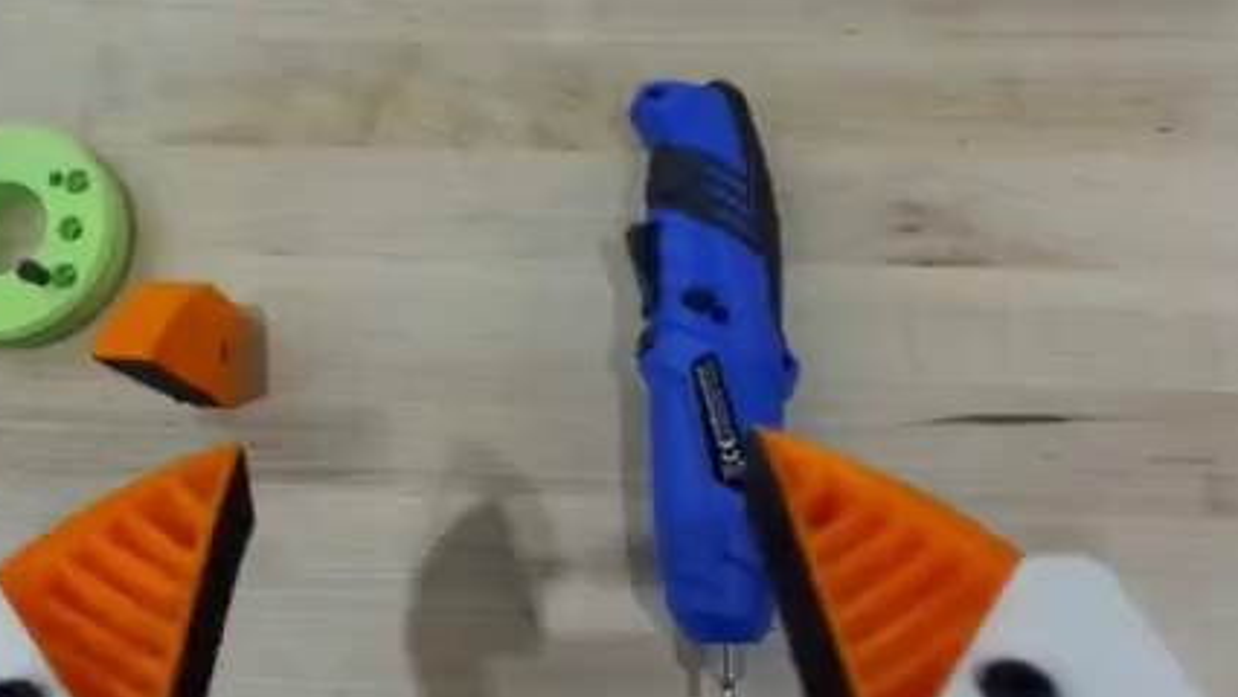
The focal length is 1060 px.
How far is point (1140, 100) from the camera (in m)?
0.411
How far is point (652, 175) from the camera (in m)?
0.391
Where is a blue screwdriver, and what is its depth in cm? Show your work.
Position in the image: (716, 361)
Edges: (691, 84), (744, 645)
Size in the image = √((744 - 691)² + (645 - 84)²) = 563 px
True size ≈ 20.0 cm
Distance from the camera = focal length × true size / size in the image = 1060 × 20.0 / 563 = 37.7 cm
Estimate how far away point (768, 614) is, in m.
0.354
